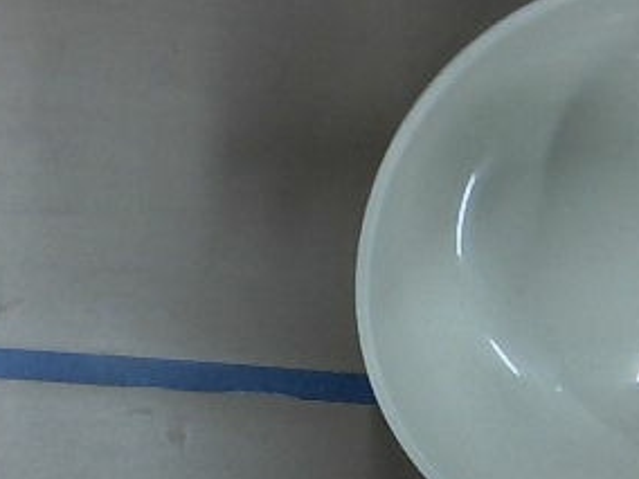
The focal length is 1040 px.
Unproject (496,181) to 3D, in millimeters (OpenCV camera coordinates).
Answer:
(47, -16, 282)

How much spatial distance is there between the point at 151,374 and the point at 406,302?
0.073m

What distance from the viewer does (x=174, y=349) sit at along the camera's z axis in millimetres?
287

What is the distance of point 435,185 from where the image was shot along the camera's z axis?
28.2 centimetres

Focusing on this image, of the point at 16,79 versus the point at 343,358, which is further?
the point at 343,358

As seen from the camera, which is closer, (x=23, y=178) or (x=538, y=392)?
(x=23, y=178)

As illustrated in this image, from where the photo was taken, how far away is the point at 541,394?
0.294 meters

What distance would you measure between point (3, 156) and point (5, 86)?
0.018m

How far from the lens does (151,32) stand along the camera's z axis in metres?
0.269

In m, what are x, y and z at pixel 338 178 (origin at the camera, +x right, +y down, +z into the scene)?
(0.005, -0.017, 0.284)

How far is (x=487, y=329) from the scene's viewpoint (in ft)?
0.951

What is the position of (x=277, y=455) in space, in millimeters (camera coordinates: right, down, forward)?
(-12, 61, 296)

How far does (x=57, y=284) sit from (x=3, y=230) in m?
0.020

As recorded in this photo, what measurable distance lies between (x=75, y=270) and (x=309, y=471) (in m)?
0.087

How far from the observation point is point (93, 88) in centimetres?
27.1

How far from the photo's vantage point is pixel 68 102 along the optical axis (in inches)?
10.66

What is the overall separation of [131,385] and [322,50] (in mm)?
105

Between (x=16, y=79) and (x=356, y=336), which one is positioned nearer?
(x=16, y=79)

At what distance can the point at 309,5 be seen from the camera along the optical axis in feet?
0.892

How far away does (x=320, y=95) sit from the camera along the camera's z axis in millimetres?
278

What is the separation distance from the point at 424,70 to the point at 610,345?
0.301 feet
